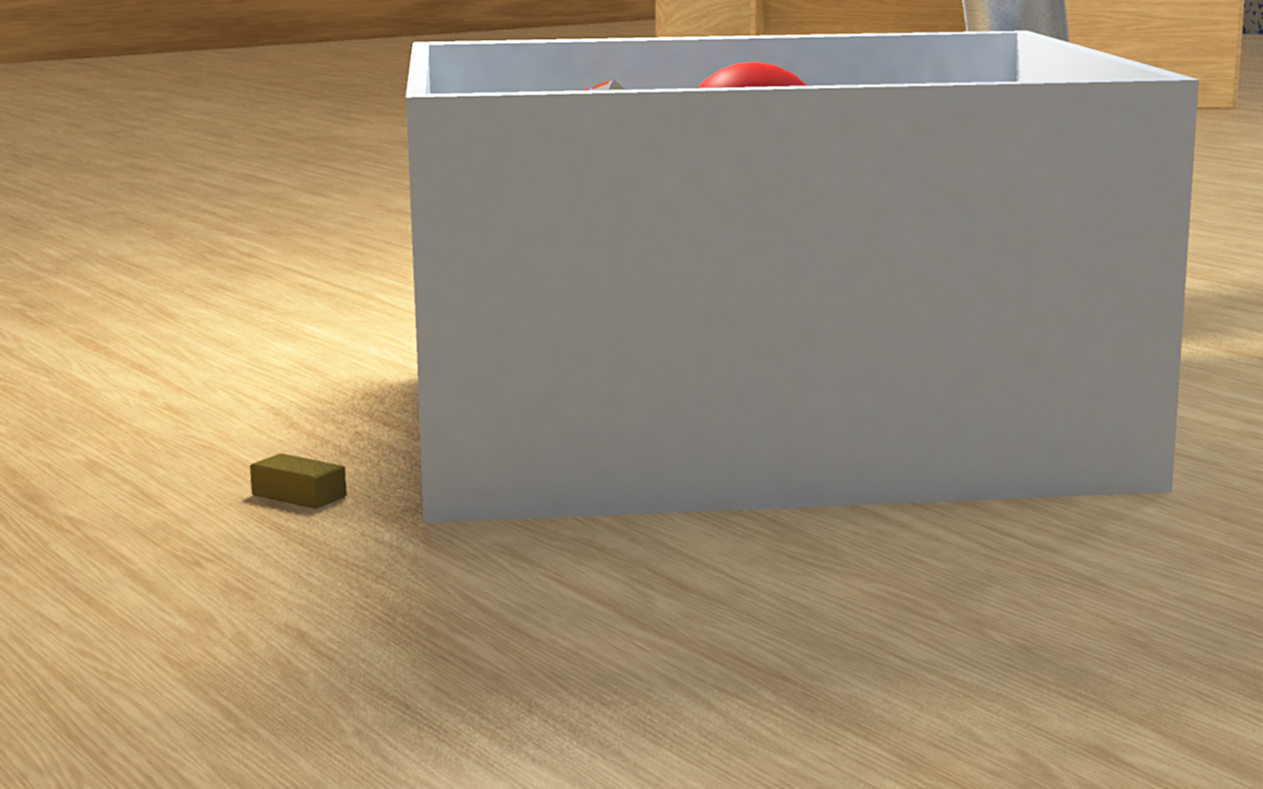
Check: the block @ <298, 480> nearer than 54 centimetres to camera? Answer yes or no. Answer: no
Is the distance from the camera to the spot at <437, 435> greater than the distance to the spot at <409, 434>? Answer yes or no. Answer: no
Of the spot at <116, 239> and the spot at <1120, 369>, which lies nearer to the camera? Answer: spot at <1120, 369>
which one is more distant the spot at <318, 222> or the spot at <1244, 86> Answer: spot at <1244, 86>
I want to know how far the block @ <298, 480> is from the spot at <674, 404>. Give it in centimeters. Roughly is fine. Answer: 21
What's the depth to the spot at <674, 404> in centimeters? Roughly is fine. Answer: 101
